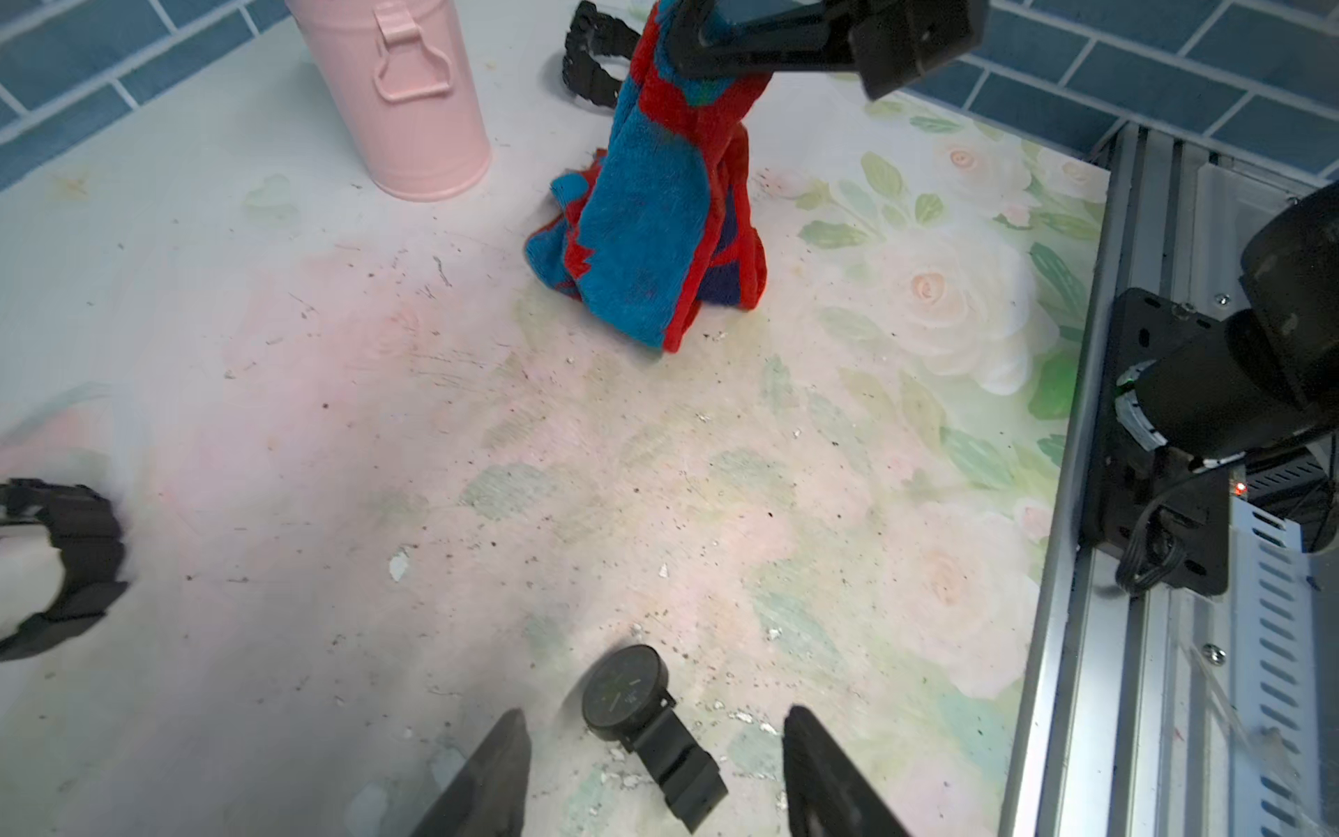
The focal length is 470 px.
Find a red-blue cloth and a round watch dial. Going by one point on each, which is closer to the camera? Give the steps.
Red-blue cloth: pixel (648, 248), depth ~ 24.0 cm
Round watch dial: pixel (625, 687), depth ~ 19.9 cm
Comparison: 19.9 < 24.0
Answer: round watch dial
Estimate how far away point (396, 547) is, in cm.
24.1
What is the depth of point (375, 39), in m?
0.248
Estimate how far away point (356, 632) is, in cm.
22.4
